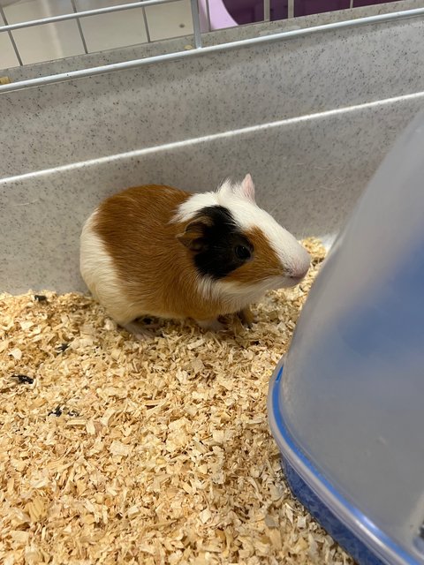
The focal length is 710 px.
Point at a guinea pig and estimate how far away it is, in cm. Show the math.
Pixel: (186, 254)
Endpoints: (80, 258), (306, 252)
Size in pixels = √((306 - 80)² + (258 - 252)²) = 226 px
Actual size ≈ 18.0 cm
Distance from the camera = focal length · actual size / size in pixels = 710 · 18.0 / 226 = 56.5 cm
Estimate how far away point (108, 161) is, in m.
0.591
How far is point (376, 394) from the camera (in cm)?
39.1
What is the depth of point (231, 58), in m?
0.566
